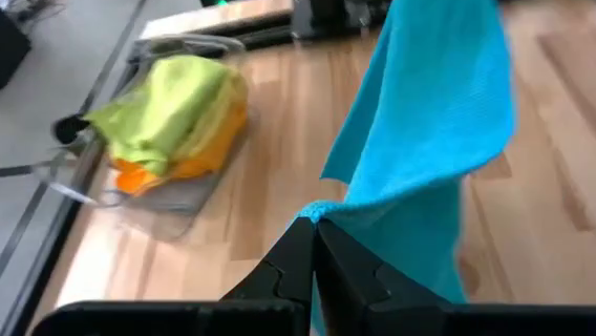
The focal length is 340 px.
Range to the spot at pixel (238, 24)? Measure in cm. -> about 63.0 centimetres
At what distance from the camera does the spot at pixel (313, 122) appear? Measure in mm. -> about 468 millimetres
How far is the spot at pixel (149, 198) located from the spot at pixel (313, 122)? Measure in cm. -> about 23.7 centimetres
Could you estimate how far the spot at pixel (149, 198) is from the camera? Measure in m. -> about 0.425 metres
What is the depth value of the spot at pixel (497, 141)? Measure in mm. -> about 139 millimetres
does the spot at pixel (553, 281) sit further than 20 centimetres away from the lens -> yes
